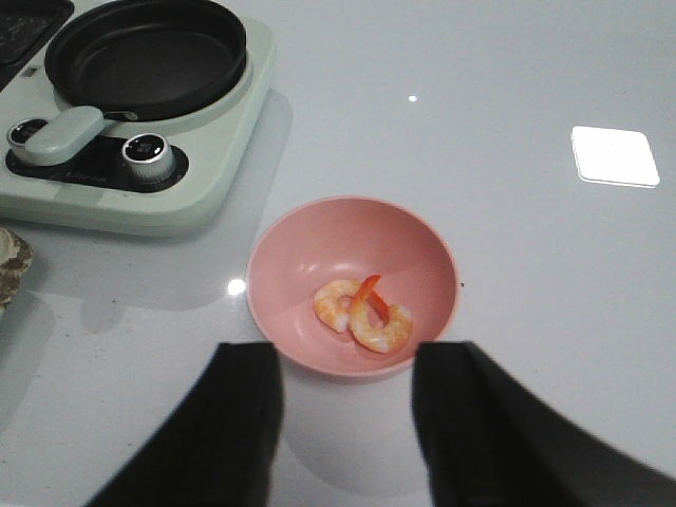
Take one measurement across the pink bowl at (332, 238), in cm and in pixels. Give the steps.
True span ≈ 13.2 cm
Edges: (247, 286), (457, 286)
Span in the image = 457 − 247 = 210 px
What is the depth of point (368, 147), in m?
0.48
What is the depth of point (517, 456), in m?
0.08
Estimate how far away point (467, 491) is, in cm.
7.7
